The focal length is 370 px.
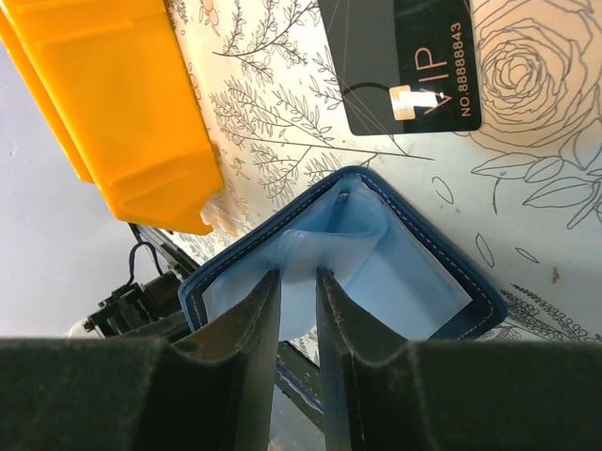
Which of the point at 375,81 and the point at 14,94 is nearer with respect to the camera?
the point at 375,81

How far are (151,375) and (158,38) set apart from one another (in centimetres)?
23.1

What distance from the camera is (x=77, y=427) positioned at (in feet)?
0.10

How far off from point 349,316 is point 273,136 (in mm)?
124

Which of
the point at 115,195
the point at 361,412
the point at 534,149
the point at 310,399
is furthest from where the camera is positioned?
the point at 310,399

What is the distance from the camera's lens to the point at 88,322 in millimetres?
470

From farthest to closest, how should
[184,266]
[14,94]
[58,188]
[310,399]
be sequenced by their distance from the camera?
[58,188] → [14,94] → [184,266] → [310,399]

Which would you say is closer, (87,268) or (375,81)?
(375,81)

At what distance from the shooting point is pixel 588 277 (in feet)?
0.33

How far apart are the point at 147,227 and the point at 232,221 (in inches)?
18.39

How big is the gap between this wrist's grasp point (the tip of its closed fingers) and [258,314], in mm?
55

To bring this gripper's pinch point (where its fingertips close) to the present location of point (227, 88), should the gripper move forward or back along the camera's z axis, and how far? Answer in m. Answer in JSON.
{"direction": "forward", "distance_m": 0.056}

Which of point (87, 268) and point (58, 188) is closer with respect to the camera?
point (58, 188)

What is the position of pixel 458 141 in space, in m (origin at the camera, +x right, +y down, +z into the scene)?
(0.048, -0.027, 0.112)

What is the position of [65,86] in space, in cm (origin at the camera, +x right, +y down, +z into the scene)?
(-12.1, -7.3, 18.7)

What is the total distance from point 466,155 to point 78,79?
0.19 meters

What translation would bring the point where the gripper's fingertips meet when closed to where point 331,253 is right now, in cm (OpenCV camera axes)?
(1.4, -1.0, 0.4)

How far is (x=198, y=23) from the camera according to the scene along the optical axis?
19.6cm

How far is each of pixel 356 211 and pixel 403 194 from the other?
0.03 metres

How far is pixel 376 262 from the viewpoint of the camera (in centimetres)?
16.9

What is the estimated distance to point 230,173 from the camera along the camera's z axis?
0.26 metres

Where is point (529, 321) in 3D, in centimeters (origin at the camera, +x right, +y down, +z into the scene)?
(7.7, 3.1, 12.3)

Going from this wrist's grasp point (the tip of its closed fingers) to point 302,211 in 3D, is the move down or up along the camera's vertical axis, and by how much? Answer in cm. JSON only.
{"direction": "up", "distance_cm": 2.7}

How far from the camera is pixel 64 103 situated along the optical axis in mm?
189

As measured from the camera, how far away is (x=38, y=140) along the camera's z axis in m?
0.64

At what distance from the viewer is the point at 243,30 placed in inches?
6.62

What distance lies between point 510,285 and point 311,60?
11.0 cm
